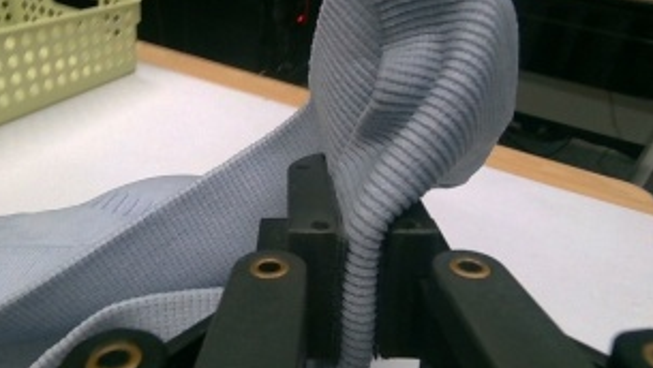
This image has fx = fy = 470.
Range to the ribbed cloth seen at x=416, y=43? A rough figure will do. Answer in a sentence.
Answer: The scene depth at the ribbed cloth seen at x=416, y=43 is 9 centimetres.
Of point x=335, y=351 and point x=540, y=187, which one is farther from the camera? Answer in a sentence.
Answer: Out of point x=540, y=187 and point x=335, y=351, the one further from the camera is point x=540, y=187.
Distance of point x=621, y=242 from camera < 73 centimetres? (yes/no)
Answer: Yes
Which is further off, point x=412, y=268 or point x=525, y=135? Answer in a sentence.
Answer: In this photo, of point x=412, y=268 and point x=525, y=135, the more distant one is point x=525, y=135.
Measure how much further back point x=200, y=48 is relative to point x=553, y=315. A rough figure will do. Answer in a sentence.
Answer: The distance from the camera to point x=200, y=48 exceeds that to point x=553, y=315 by 150 centimetres.
How far off is the ribbed cloth seen at x=416, y=43 from point x=200, y=48? A rough figure will do. Answer in a sentence.
Answer: Measured point to point, point x=200, y=48 and the ribbed cloth seen at x=416, y=43 are 186 centimetres apart.
